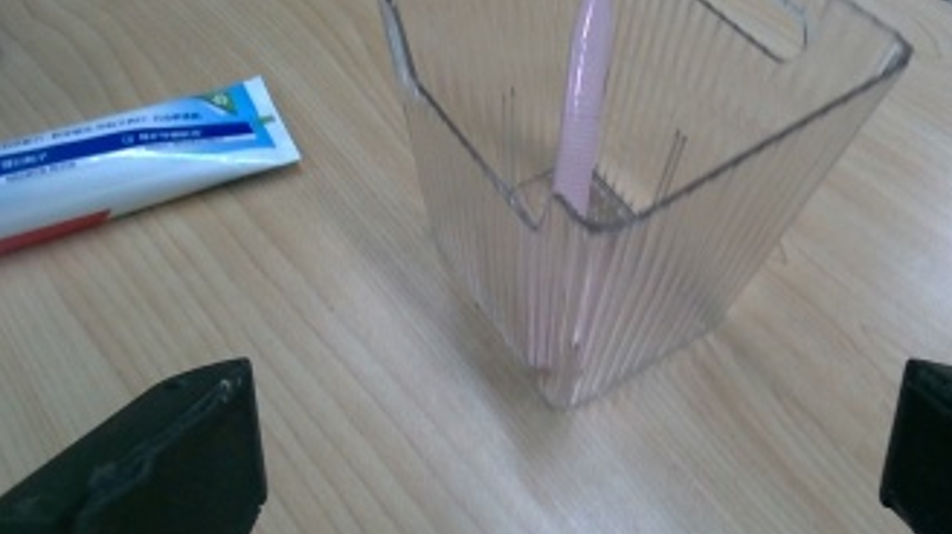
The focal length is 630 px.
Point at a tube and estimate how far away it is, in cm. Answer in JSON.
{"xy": [76, 166], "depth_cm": 24.3}
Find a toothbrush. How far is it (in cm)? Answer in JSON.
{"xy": [579, 111], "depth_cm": 18.6}
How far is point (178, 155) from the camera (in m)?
0.256
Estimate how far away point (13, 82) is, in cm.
30.4
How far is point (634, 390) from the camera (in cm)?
22.6
